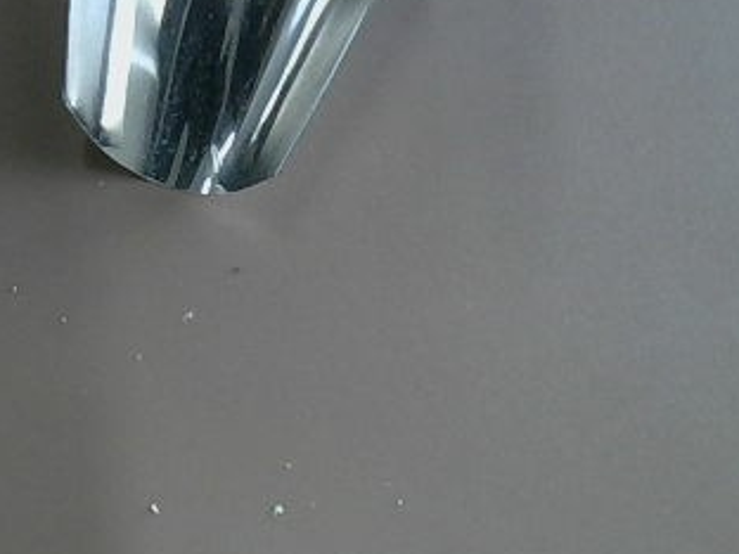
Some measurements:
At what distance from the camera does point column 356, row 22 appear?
around 32.9 cm

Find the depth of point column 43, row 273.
around 33.8 cm

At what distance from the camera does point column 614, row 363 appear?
around 35.3 cm

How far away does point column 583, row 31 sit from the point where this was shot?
around 35.2 cm

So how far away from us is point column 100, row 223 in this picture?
around 34.0 cm

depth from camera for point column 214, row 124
around 32.7 cm

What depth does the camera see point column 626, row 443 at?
around 35.3 cm

